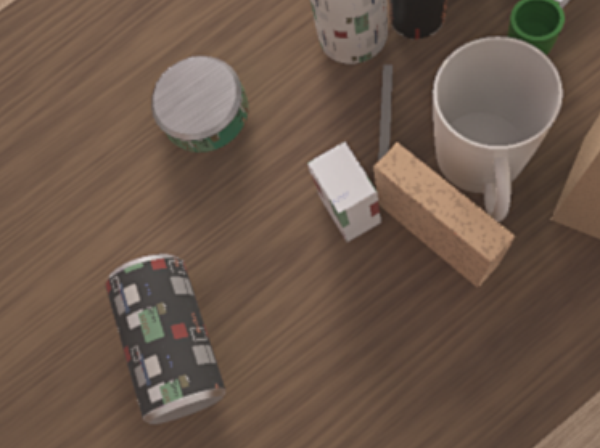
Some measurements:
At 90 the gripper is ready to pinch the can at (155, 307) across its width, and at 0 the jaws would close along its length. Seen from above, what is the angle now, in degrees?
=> 69 degrees
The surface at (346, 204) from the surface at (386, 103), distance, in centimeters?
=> 14 cm
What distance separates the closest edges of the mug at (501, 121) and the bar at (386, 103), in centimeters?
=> 4 cm
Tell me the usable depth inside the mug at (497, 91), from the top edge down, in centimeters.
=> 10 cm
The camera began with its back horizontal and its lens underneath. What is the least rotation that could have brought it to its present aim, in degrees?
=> 20 degrees
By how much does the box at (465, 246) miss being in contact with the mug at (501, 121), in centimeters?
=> 1 cm
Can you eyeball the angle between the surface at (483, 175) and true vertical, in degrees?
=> 4 degrees
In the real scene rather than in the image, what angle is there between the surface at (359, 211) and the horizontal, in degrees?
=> 89 degrees
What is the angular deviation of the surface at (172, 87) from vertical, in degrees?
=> 90 degrees
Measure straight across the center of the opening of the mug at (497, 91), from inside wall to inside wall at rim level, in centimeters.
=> 9 cm
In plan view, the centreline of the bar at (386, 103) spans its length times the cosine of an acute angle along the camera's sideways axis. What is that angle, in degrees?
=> 85 degrees
